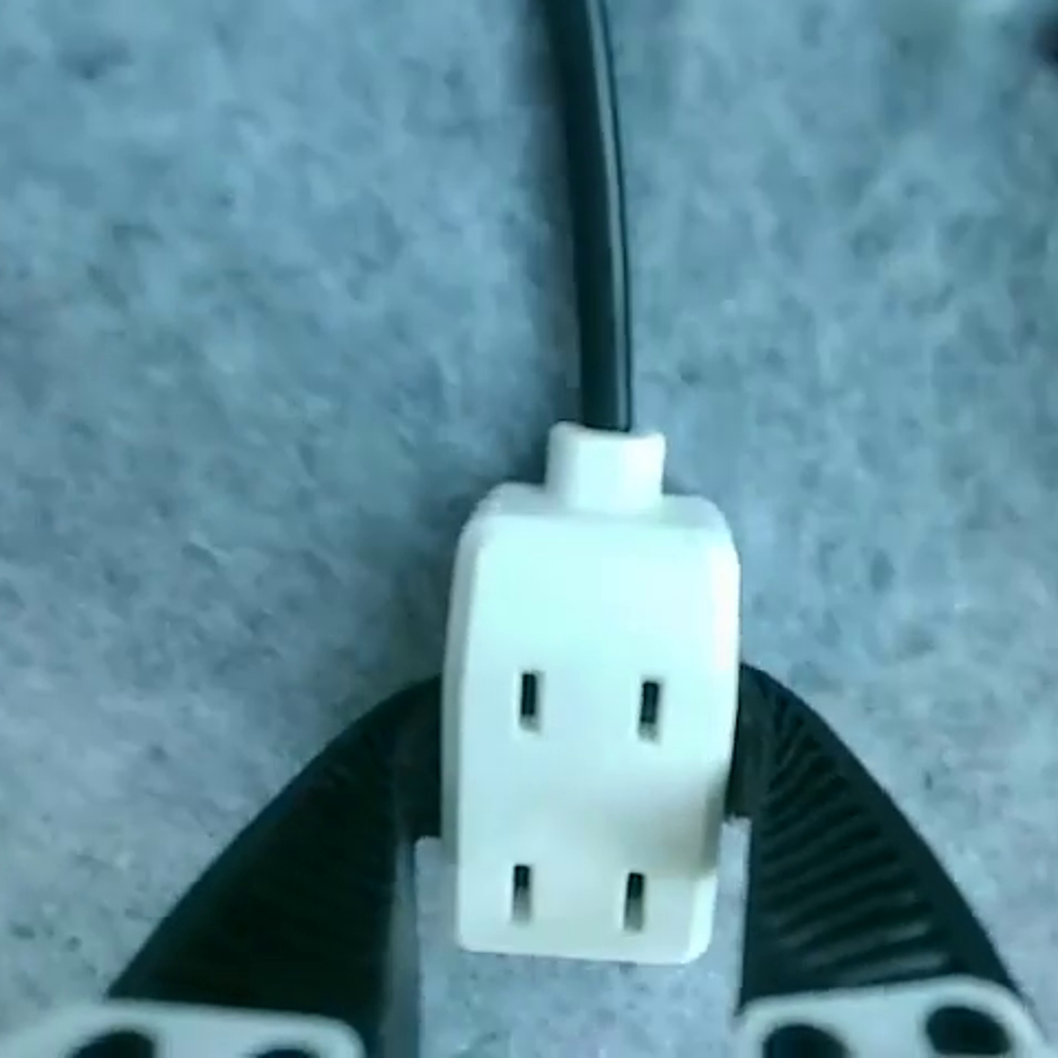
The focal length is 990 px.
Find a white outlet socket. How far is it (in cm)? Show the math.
Pixel: (591, 726)
Opposite edges: (572, 957), (607, 435)
Apparent size = sqrt((607 - 572)**2 + (957 - 435)**2) = 523 px
True size ~ 5.8 cm
Depth = focal length * true size / apparent size = 990 * 5.8 / 523 = 11.0 cm
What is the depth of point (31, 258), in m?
0.10
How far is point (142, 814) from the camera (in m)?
0.12
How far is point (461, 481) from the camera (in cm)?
10.8
